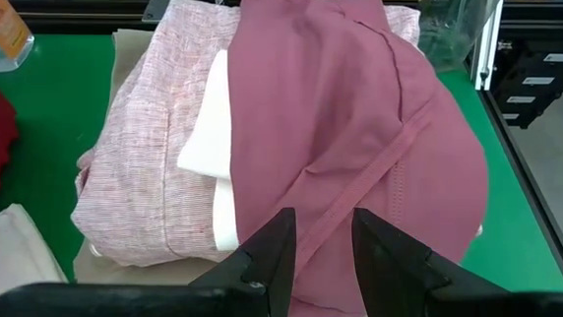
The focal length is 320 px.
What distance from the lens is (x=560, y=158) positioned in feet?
4.40

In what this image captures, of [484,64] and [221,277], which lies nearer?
[221,277]

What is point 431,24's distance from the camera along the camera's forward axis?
43.3 cm

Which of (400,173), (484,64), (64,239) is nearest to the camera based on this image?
(400,173)

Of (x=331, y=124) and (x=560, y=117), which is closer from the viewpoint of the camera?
(x=331, y=124)

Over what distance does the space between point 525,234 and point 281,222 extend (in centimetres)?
31.7

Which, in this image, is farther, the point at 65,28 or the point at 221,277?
the point at 65,28

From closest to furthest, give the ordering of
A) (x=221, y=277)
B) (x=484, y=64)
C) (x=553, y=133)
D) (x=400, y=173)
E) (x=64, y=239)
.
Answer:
(x=221, y=277) → (x=400, y=173) → (x=64, y=239) → (x=484, y=64) → (x=553, y=133)

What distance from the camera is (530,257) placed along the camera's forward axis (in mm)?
286

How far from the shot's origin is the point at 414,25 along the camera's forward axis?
0.26 meters

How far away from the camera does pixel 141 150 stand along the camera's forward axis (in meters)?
0.19

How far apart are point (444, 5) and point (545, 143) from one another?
1.38 m

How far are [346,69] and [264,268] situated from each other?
129 mm

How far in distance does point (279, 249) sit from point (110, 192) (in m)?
0.15

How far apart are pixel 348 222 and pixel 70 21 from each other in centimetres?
50.9

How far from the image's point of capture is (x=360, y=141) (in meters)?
0.15

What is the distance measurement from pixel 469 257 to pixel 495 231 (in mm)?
42

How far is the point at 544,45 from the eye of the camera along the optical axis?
1.520 feet

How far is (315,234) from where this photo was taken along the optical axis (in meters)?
0.14

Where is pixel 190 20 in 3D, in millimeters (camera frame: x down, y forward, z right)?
(-111, 260, -73)

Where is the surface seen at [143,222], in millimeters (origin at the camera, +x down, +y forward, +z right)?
(36, 175, -76)

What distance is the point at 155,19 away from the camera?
0.45 m

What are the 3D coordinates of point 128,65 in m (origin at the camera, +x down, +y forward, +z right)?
(-0.093, 0.322, -0.154)
